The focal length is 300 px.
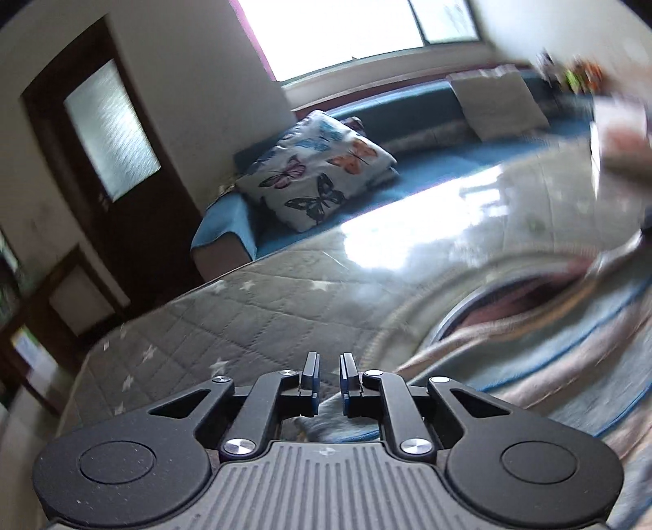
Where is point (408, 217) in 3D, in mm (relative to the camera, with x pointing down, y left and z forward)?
(-87, -101, 366)

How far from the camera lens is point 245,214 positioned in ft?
3.998

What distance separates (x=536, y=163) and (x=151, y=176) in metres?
2.018

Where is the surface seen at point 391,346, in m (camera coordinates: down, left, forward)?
(0.045, -0.048, 0.224)

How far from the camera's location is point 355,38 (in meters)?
1.841

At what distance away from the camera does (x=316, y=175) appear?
1250 mm

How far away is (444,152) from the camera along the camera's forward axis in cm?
147.1

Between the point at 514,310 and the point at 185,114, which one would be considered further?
the point at 185,114

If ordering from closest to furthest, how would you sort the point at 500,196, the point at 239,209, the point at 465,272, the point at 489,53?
the point at 465,272 → the point at 500,196 → the point at 239,209 → the point at 489,53

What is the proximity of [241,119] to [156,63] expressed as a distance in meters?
0.671

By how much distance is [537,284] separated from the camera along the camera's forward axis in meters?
0.213

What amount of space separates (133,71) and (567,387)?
6.891 feet

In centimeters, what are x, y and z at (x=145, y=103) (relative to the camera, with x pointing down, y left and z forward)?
(-106.5, 107.1, 127.8)

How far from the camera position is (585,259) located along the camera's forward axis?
0.204 meters

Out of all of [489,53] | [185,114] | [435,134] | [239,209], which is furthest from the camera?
[489,53]

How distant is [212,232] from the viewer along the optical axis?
1.035 m

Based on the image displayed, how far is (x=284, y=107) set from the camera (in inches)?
59.35

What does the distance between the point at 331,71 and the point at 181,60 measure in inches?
44.77

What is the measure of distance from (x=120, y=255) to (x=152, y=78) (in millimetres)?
1263

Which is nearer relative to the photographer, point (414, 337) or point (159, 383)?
point (414, 337)

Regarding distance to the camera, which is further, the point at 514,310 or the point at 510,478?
the point at 514,310

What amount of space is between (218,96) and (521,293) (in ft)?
5.819

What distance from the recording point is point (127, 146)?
163.2cm
